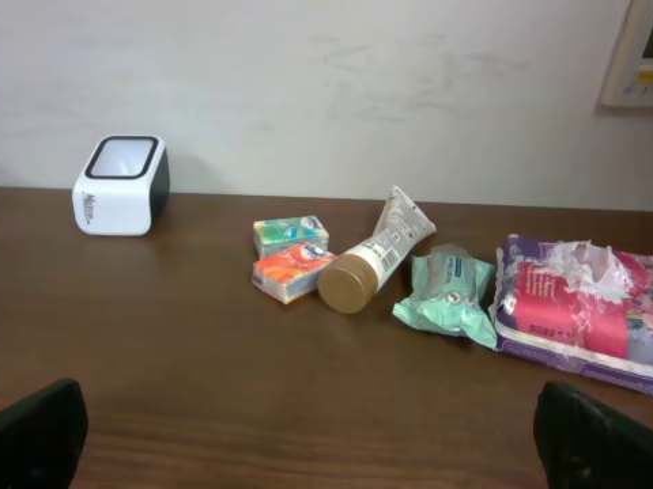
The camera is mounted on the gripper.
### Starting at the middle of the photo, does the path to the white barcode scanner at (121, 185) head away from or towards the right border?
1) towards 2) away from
2

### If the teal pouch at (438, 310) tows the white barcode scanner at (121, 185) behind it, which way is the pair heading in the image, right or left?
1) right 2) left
1

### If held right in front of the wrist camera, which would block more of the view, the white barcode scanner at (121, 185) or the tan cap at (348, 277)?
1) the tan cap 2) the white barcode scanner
2

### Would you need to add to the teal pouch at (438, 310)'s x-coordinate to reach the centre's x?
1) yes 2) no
2

